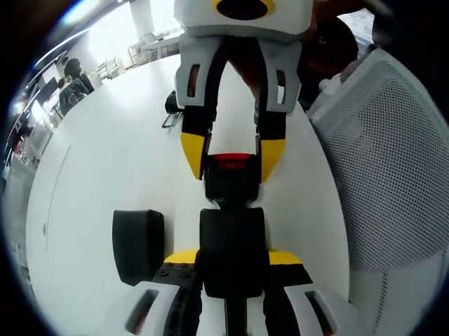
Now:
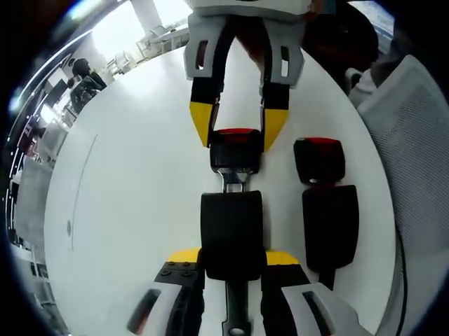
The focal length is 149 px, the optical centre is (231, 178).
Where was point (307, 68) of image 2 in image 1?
hidden
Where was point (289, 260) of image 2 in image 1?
on the gripper
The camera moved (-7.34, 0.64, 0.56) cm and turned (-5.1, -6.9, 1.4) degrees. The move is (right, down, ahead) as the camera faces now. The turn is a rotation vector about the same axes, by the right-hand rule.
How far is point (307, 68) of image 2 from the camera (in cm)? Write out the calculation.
Same point in image 1: hidden, so can't triangulate
Depth: about 21.5 cm
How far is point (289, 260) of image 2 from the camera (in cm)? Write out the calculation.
Same point in image 1: it moves with the camera, so can't triangulate
Depth: about 7.8 cm
